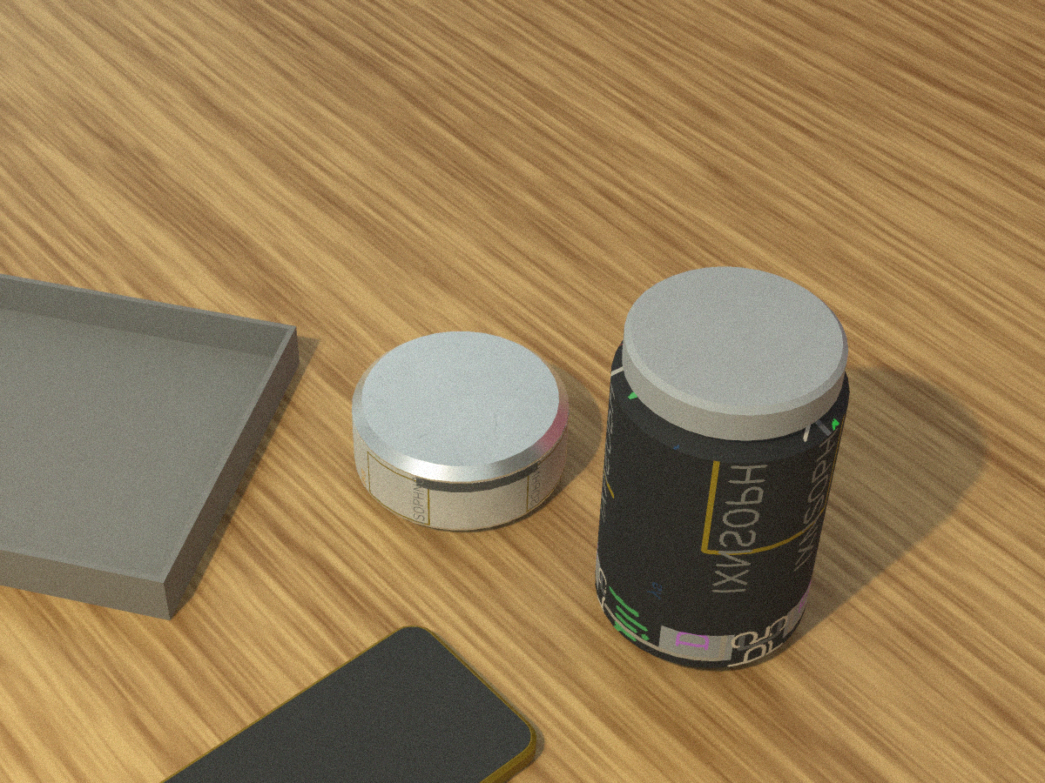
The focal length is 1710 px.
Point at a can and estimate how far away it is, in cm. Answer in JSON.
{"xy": [460, 430], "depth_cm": 65.4}
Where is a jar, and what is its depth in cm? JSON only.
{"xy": [718, 464], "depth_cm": 54.0}
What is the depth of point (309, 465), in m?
0.687
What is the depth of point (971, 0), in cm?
96.7
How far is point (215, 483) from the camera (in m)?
0.650
